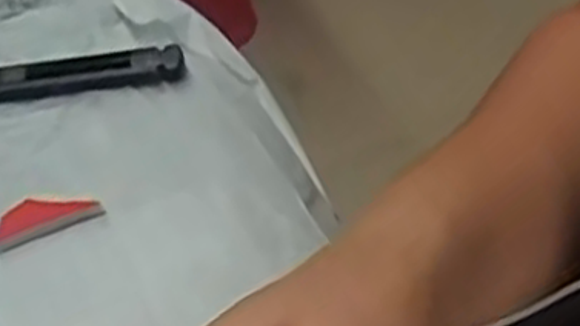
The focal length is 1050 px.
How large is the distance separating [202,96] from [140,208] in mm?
61

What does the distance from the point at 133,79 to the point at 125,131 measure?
0.024 m

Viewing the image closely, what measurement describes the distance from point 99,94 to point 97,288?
9.0cm

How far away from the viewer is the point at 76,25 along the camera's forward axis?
0.430 metres

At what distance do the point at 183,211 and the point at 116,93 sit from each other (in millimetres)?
66

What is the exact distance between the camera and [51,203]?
0.369 metres

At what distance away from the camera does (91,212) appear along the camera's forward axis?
370mm

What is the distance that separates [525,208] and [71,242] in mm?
157

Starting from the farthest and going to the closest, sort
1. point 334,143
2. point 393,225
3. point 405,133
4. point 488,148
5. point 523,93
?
point 405,133 → point 334,143 → point 523,93 → point 488,148 → point 393,225

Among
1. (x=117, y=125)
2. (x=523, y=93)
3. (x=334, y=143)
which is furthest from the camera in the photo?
(x=334, y=143)

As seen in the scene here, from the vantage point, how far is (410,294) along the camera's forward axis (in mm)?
241

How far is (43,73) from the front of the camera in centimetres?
41.4

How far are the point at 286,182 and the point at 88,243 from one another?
0.074m

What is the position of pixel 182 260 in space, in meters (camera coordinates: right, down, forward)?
(-0.037, 0.033, 0.354)

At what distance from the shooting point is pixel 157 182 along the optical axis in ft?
1.252

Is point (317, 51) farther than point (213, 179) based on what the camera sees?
Yes

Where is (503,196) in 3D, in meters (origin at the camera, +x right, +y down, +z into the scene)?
(0.061, 0.010, 0.303)

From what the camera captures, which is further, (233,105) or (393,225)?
(233,105)

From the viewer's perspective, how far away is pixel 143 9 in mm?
426

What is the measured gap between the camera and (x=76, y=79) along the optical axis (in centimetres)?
41.0

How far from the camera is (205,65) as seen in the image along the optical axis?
42.0 cm

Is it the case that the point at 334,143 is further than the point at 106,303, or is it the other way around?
the point at 334,143

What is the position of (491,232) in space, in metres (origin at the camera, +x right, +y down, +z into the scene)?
(0.056, 0.020, 0.295)
